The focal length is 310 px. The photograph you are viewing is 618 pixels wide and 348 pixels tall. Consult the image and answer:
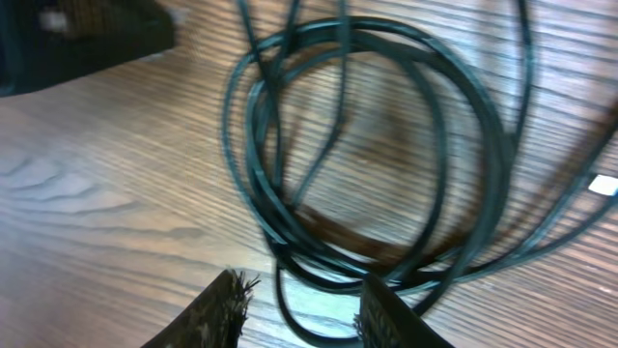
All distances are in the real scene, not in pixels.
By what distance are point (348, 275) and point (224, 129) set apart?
10.0 cm

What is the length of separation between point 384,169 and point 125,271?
179 millimetres

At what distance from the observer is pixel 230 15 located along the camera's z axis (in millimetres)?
159

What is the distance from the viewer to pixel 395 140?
0.144 meters

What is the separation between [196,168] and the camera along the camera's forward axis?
17.8 centimetres

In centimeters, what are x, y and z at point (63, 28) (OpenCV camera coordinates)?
(-7.3, -4.3, 9.4)

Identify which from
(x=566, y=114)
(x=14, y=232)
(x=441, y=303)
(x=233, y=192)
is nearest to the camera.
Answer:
(x=566, y=114)

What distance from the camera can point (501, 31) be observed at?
0.126m

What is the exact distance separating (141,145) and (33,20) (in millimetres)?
108

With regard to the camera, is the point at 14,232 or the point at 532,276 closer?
the point at 532,276

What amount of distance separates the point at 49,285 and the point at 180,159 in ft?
0.507

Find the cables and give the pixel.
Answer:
[259, 209]

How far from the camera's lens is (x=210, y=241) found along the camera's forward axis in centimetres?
18.2

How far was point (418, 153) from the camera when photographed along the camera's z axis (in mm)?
142

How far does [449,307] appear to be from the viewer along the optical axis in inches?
5.81

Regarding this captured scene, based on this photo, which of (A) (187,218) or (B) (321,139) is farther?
(A) (187,218)

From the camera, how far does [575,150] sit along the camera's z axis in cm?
12.5

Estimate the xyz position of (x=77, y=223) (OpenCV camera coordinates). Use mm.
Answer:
(-156, 35, 211)
